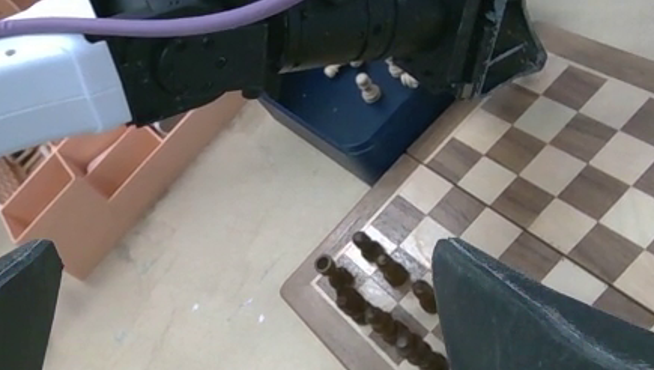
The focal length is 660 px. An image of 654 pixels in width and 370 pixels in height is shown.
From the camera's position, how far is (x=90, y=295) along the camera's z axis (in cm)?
62.7

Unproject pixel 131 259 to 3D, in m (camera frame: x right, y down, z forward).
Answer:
(-0.194, 0.073, 0.627)

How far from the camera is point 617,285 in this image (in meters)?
0.390

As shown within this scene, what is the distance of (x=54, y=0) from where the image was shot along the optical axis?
0.315 metres

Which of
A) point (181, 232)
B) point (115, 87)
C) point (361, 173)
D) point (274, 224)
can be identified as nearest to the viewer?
point (115, 87)

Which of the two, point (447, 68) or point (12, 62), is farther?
point (447, 68)

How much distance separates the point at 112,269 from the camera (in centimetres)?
63.2

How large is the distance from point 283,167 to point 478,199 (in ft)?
0.655

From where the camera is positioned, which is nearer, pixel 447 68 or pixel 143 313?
pixel 447 68

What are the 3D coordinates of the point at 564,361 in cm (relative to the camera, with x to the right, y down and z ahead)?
(3.2, 2.4, 9.2)

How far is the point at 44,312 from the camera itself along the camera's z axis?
0.436ft

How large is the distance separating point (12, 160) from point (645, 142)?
2.317 feet

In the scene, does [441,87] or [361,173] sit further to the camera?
[361,173]

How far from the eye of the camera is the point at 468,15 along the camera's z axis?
0.375 meters

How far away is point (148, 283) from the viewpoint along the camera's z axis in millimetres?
600

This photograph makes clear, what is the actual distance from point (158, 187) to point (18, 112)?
1.196 feet

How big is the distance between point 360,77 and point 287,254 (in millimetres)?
164

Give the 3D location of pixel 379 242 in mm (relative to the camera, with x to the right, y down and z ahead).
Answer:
(36, 42, 476)

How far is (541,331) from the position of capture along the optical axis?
98 millimetres

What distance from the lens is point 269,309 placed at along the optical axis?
0.522m

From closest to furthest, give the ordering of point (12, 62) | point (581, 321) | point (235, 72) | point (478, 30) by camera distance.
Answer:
point (581, 321) → point (12, 62) → point (235, 72) → point (478, 30)

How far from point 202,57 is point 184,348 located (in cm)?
30.9

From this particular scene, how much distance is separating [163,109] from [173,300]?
0.299m
